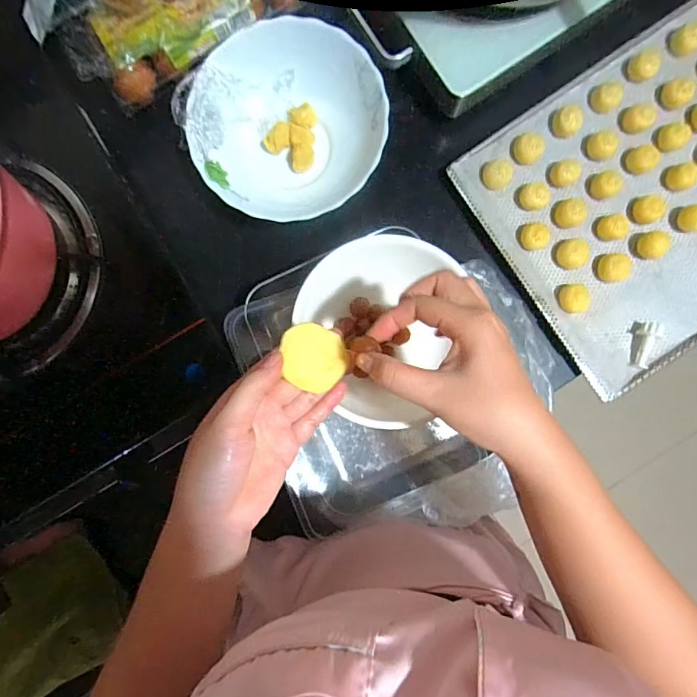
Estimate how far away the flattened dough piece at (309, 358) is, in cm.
31.7
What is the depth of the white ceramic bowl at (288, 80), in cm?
45.3
